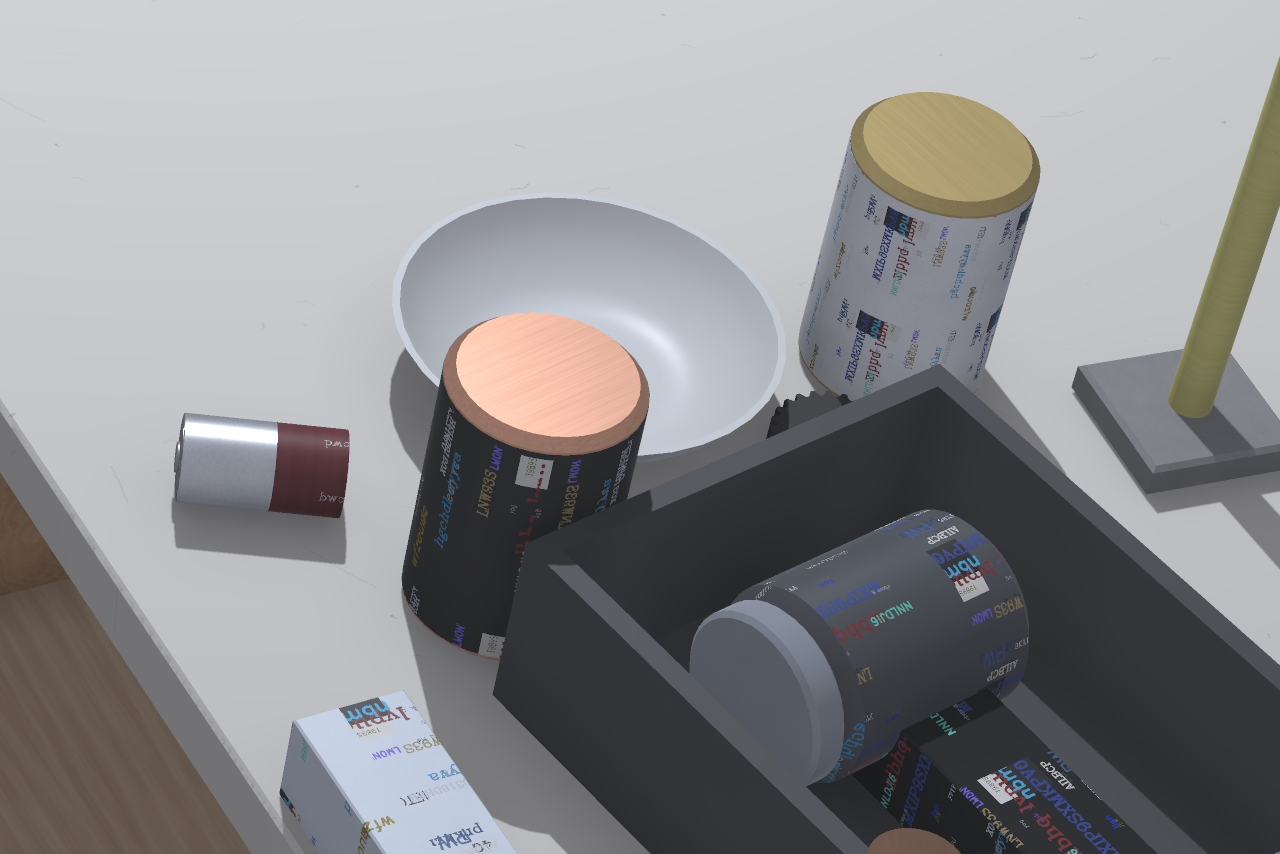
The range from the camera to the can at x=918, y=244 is 1.89 metres.
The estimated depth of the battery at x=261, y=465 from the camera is 1.82 metres.
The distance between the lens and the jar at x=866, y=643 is 1.74 metres.
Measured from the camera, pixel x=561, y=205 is 1.96 metres away.
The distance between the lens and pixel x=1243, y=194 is 1.89 metres.
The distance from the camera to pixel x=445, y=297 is 1.93 metres.
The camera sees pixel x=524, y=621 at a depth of 1.76 metres.
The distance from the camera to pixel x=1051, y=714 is 1.83 metres.
